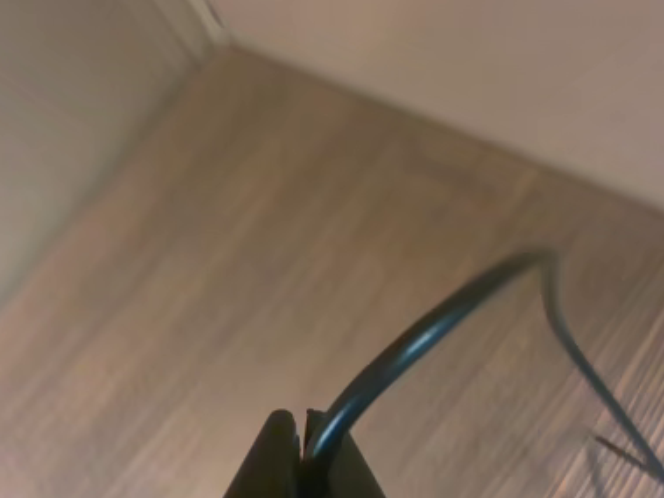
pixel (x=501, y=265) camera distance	16.7 in
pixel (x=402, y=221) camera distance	18.4 in
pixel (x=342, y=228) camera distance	19.0 in
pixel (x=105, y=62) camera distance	22.3 in
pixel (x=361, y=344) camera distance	17.1 in
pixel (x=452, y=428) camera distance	15.3 in
